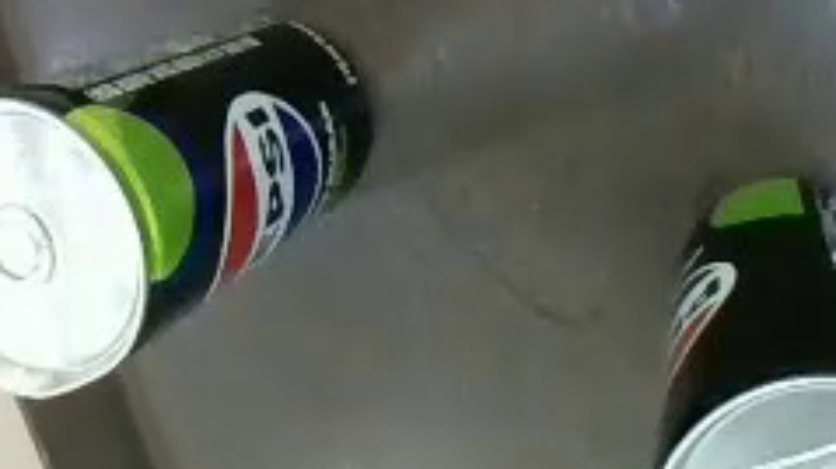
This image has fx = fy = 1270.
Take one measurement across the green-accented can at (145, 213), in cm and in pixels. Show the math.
True span ≈ 4.2 cm
Opposite edges: (100, 78), (179, 314)
Span in pixels = √((179 − 100)² + (314 − 78)²) = 249 px
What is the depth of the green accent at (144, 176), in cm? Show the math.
True span ≈ 2.7 cm
Opposite edges: (106, 105), (184, 250)
Span in pixels = √((184 − 106)² + (250 − 105)²) = 165 px
Distance = focal length × true span ÷ span in pixels = 1270 × 2.7 ÷ 165 = 20.8 cm
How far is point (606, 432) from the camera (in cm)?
31.7
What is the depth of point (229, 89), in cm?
23.5
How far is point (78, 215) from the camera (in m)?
0.19
